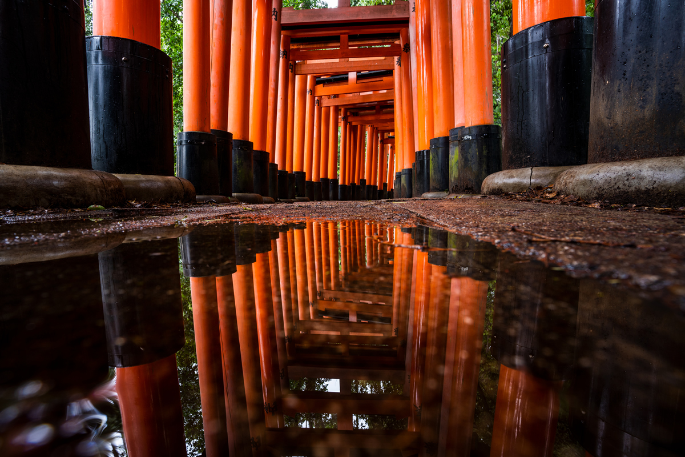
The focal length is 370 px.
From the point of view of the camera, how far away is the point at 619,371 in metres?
0.40

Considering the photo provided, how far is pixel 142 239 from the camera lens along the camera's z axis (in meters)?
1.45

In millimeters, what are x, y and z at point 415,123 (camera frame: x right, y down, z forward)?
(2114, -3036, 10641)

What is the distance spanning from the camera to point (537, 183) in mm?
3277

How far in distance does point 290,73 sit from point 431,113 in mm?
7795

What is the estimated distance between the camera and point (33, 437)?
32cm

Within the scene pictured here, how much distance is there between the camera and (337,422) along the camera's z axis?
40 cm

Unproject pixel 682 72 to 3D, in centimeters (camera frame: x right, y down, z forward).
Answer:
(193, -89, 210)

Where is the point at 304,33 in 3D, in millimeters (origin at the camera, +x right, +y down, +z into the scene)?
(-1207, -6182, 11742)

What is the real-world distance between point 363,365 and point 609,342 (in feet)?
1.04

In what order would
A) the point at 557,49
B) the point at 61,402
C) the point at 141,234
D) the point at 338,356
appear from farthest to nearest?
the point at 557,49, the point at 141,234, the point at 338,356, the point at 61,402

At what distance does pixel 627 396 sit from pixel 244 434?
0.39 m

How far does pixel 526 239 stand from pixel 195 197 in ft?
14.1

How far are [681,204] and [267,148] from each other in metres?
9.42

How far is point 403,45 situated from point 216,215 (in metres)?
11.3

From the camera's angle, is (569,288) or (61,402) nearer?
(61,402)

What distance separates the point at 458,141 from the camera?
536 centimetres

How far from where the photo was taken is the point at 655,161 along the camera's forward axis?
6.82 feet

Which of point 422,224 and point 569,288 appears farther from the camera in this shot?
point 422,224

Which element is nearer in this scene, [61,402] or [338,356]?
[61,402]

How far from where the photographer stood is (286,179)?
12.0m

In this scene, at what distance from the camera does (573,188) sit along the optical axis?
2590mm

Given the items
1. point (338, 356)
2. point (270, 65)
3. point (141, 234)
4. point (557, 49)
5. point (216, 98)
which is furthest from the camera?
point (270, 65)
